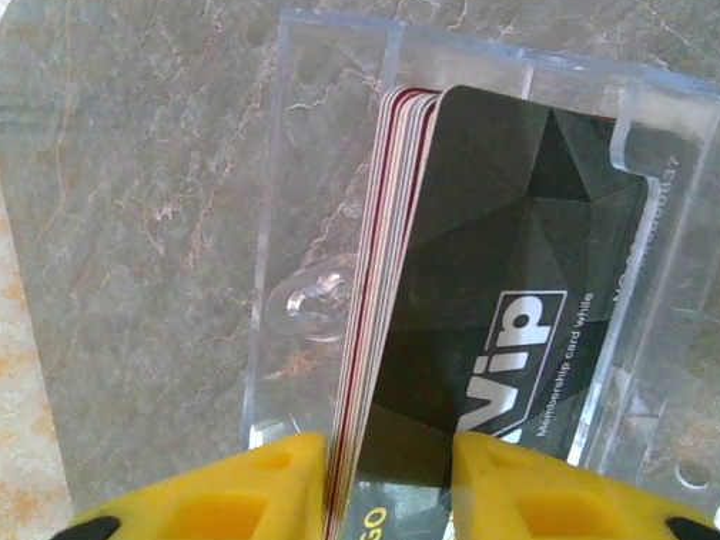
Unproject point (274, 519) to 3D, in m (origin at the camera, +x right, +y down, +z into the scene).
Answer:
(-0.010, 0.029, 0.066)

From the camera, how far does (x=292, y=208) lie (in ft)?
0.80

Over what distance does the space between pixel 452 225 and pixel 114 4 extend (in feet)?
1.08

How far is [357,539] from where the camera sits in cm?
9.0

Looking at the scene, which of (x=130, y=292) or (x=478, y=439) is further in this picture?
(x=130, y=292)

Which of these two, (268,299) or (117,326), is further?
(117,326)

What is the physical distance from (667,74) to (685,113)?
0.42 inches

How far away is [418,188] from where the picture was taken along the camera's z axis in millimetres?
74

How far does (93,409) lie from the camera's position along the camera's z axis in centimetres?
45.2

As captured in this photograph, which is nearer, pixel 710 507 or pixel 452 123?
pixel 452 123

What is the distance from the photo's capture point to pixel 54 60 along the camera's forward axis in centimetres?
40.1

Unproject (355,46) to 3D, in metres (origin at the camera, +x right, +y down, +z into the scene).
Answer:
(-0.001, -0.083, 0.203)

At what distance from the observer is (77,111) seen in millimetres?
386

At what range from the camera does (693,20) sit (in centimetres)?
12.7

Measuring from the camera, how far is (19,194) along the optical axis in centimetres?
50.1

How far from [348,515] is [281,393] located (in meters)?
0.19

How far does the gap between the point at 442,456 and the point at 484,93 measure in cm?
5.7

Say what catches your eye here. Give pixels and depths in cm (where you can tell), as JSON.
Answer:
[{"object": "clear tray", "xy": [302, 154]}, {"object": "black VIP card", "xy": [513, 268], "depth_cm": 8.5}, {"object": "credit cards", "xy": [388, 268], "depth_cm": 7.9}]
